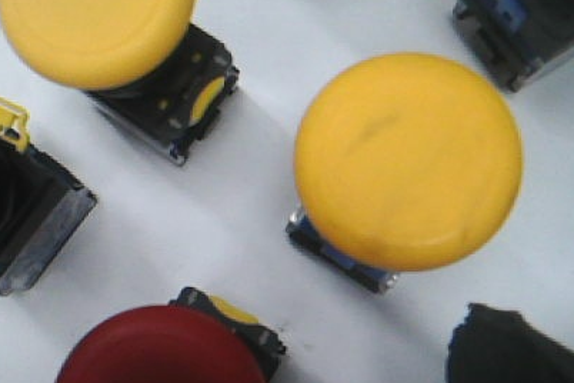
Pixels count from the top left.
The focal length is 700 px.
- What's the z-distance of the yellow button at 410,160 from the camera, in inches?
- 4.6 in
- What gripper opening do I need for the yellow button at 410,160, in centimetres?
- 3.8 cm
